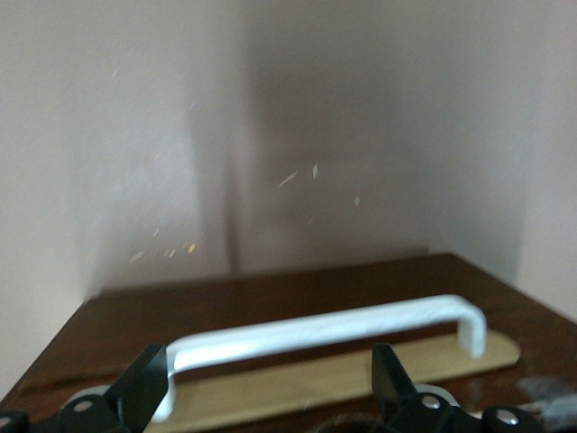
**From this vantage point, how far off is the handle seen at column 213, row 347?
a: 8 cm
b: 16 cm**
b

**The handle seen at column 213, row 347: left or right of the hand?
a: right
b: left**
b

